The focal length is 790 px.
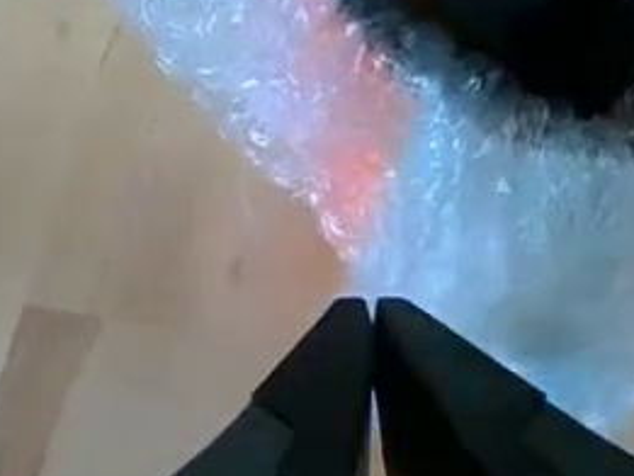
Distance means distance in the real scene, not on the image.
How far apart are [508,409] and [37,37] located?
194 millimetres

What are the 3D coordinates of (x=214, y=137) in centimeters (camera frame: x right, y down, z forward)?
(-2.8, -2.8, 21.6)

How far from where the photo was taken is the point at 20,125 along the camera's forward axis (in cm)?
21.2

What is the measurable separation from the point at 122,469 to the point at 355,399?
12.2cm

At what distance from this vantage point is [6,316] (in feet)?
0.630

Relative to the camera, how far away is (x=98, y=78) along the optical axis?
0.722 ft

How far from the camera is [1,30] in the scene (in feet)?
0.732

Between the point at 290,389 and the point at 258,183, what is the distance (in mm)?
139

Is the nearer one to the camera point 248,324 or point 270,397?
point 270,397

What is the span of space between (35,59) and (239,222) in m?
0.077

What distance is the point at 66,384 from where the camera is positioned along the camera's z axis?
0.614ft

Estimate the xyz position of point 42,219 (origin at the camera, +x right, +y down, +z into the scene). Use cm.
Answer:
(-7.1, -0.5, 20.2)

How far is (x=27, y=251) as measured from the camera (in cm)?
19.9

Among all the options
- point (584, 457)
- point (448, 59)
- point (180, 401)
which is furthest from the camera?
point (180, 401)

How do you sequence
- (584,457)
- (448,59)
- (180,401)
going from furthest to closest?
(180,401)
(448,59)
(584,457)

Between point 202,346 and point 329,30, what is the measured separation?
94 millimetres

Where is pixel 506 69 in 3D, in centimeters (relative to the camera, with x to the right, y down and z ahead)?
(3.0, -2.7, 12.6)

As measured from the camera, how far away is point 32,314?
0.632 ft

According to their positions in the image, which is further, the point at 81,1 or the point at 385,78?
the point at 81,1

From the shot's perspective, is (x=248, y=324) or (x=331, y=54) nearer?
(x=331, y=54)

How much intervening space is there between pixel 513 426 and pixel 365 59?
7.4cm

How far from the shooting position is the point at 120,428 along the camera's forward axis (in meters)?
0.185

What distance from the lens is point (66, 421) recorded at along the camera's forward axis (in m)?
0.184
